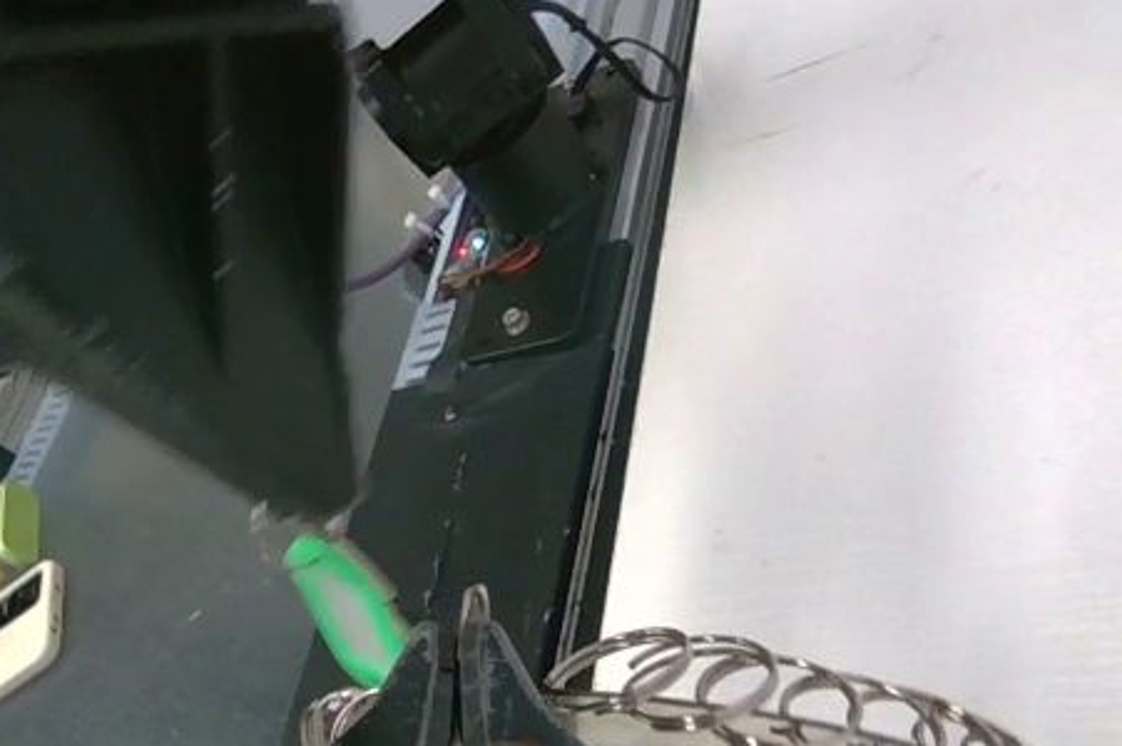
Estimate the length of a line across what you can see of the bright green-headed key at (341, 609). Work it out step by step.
Real size: about 1.4 cm
Opposite edges: (317, 622), (387, 586)
Apparent size = sqrt((387 - 317)^2 + (622 - 586)^2) = 79 px
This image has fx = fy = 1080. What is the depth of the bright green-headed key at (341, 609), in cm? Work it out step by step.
Distance from the camera = focal length * real size / apparent size = 1080 * 1.4 / 79 = 19.1 cm
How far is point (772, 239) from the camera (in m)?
0.470
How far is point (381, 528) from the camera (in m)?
0.519
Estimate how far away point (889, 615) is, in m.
0.352
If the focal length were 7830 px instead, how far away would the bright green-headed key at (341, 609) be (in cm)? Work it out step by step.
Distance from the camera = focal length * real size / apparent size = 7830 * 1.4 / 79 = 138.8 cm
